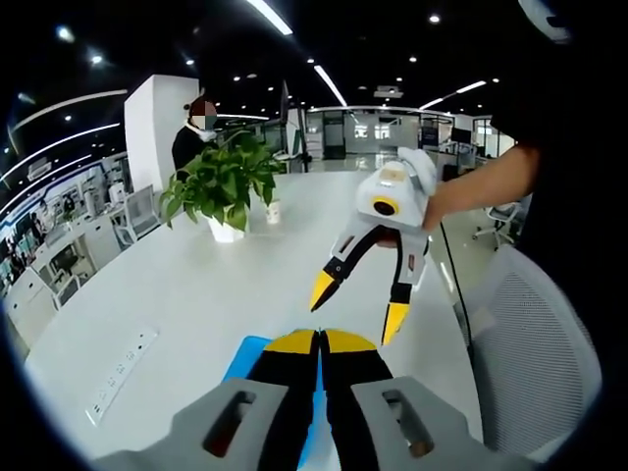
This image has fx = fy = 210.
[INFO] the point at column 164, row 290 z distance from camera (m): 0.421
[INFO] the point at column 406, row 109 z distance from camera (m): 4.741
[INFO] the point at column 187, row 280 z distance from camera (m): 0.466
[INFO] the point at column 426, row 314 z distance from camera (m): 0.327
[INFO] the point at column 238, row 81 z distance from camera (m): 3.340
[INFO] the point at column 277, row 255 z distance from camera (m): 0.555
